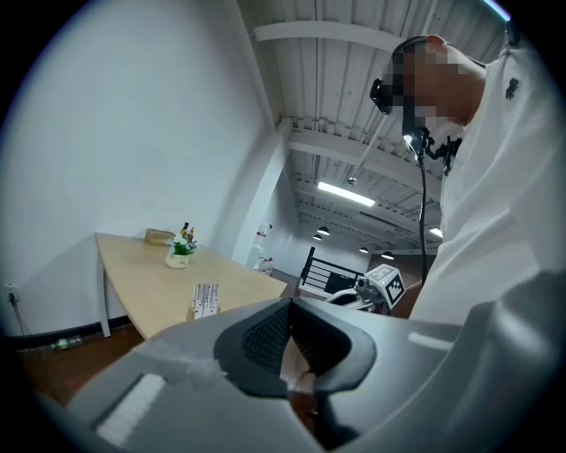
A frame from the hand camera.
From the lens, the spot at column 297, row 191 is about 4.20 m away.
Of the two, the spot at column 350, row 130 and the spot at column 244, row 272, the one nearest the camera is the spot at column 244, row 272.
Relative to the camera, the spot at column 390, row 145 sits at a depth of 1.54 m.
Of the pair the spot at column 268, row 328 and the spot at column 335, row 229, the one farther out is the spot at column 335, row 229.
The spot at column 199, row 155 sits 0.93 m from the camera.
